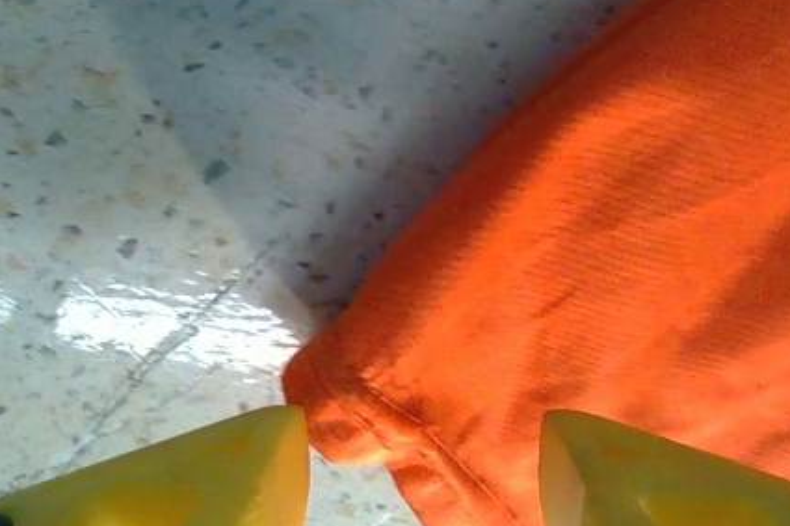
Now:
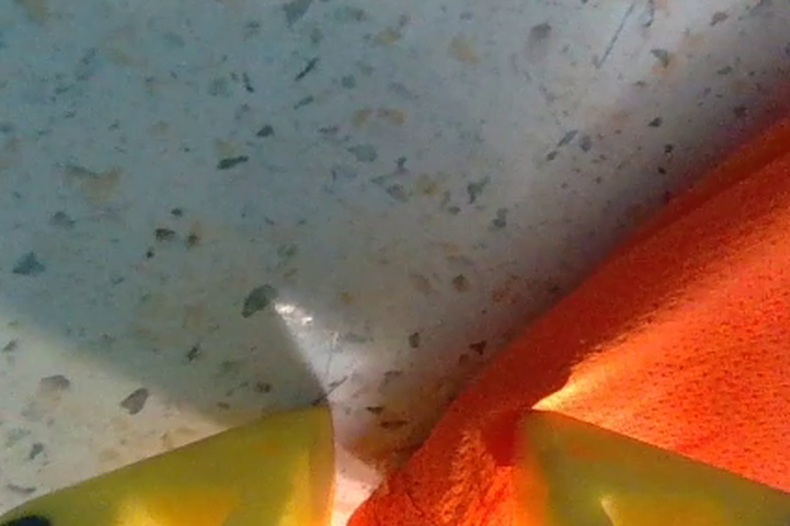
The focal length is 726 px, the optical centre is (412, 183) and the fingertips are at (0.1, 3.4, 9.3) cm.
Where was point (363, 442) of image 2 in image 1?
[297, 289]
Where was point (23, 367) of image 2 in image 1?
[49, 217]
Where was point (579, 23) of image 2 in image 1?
out of view
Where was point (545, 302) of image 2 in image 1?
[424, 181]
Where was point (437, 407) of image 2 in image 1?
[353, 268]
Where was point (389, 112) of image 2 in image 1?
[300, 33]
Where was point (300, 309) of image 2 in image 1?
[245, 179]
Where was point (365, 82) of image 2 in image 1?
[282, 11]
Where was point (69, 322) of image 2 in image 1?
[82, 183]
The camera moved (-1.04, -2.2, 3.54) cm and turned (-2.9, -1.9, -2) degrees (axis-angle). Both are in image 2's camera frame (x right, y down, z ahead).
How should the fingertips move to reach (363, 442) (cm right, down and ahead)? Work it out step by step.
In image 1: (297, 289)
Lens distortion: small
With the camera's turn undone = (297, 289) rotated by (2.9, 1.9, 2) degrees = (319, 248)
Parallax in y = 248 - 442 = -194 px
Pixels from centre = 248 - 183 = 65 px
Depth = (focal length · move down - pixels from centre · move ahead) / parallax = (726 · (-2.2) - 65 · 3.54) / (-194) = (-1597.2 - 230.1) / (-194) = -1827.3 / (-194) = 9.4 cm
Right of the camera = (x - centre x) · depth / focal length = (363 - 412) · 9.4 / 726 = -0.6 cm
Down from the camera = (y - centre y) · depth / focal length = (442 - 183) · 9.4 / 726 = 3.4 cm
Offset = (right, down, depth) - fingertips = (-0.6, 3.4, 9.4) - (0.1, 3.4, 9.3) = (-0.7, 0.0, 0.1) cm
Is that point where the fingertips would close? yes
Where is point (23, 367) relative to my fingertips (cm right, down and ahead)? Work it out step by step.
In image 1: (49, 217)
Lens distortion: small
With the camera's turn undone = (49, 217) rotated by (2.9, 1.9, 2) degrees = (79, 168)
Parallax in y = 168 - 367 = -199 px
Pixels from centre = 168 - 183 = -15 px
Depth = (focal length · move down - pixels from centre · move ahead) / parallax = (726 · (-2.2) - (-15) · 3.54) / (-199) = (-1597.2 - (-53.1)) / (-199) = -1544.1 / (-199) = 7.8 cm
Right of the camera = (x - centre x) · depth / focal length = (23 - 412) · 7.8 / 726 = -4.2 cm
Down from the camera = (y - centre y) · depth / focal length = (367 - 183) · 7.8 / 726 = 2.0 cm
Offset = (right, down, depth) - fingertips = (-4.2, 2.0, 7.8) - (0.1, 3.4, 9.3) = (-4.3, -1.4, -1.5) cm
Is that point where the fingertips would close? no
